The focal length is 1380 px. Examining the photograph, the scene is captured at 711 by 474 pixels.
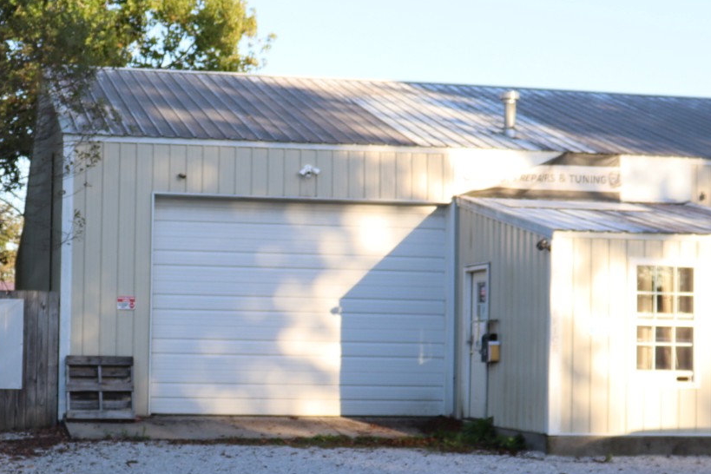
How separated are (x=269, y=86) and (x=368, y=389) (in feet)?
16.7

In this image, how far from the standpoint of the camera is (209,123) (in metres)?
16.3

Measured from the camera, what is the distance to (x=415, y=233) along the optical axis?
54.1ft

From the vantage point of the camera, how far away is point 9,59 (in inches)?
670

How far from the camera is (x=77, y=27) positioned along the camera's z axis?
56.5 feet

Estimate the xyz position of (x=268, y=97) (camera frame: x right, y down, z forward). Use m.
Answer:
(-1.16, -1.84, 18.41)

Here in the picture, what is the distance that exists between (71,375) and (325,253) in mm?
3292

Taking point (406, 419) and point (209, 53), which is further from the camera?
point (209, 53)

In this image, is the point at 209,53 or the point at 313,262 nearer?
the point at 313,262

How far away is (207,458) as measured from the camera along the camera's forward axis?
12.5 m

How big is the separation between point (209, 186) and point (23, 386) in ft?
10.1

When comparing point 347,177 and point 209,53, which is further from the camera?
point 209,53

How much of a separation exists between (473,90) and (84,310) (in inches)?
327

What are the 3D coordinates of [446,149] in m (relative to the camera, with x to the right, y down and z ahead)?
(1.05, -1.02, 16.52)

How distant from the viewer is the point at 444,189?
16492mm

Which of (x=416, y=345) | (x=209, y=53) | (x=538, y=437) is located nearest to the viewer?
(x=538, y=437)

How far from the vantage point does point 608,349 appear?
14.0 m

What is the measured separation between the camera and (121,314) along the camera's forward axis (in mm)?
15233

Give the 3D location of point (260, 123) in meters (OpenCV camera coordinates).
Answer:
(-1.14, -1.36, 16.62)

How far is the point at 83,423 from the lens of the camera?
1446 centimetres

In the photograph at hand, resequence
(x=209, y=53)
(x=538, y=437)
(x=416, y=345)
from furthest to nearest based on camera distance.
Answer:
(x=209, y=53) → (x=416, y=345) → (x=538, y=437)

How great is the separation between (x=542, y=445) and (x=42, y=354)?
546 cm

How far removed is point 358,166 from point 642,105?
23.1ft
